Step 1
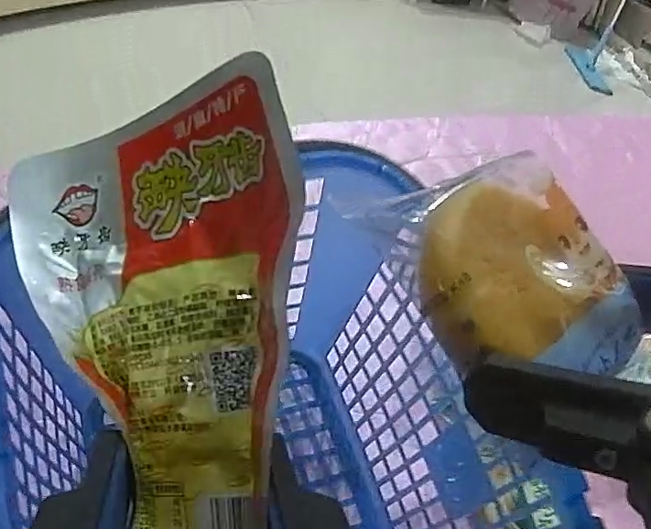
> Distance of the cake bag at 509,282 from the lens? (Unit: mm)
126
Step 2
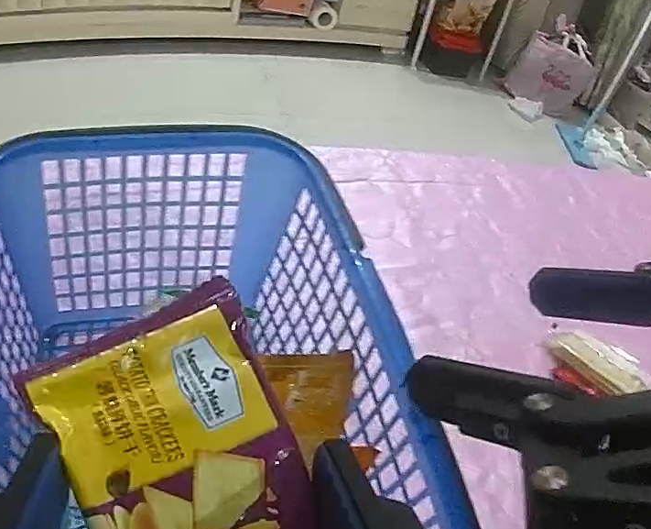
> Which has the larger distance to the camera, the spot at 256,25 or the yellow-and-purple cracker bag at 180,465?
spot at 256,25
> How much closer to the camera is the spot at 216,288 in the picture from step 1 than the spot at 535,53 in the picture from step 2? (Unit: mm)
1651
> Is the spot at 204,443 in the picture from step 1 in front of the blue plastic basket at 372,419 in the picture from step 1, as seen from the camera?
Yes
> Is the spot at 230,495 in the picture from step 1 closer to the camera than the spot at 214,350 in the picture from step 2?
Yes
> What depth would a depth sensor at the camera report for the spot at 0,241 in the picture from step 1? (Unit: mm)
170
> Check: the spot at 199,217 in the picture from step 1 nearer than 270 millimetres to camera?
Yes
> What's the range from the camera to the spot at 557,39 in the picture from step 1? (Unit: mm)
1731
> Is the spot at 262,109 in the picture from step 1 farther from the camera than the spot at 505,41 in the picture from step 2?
No
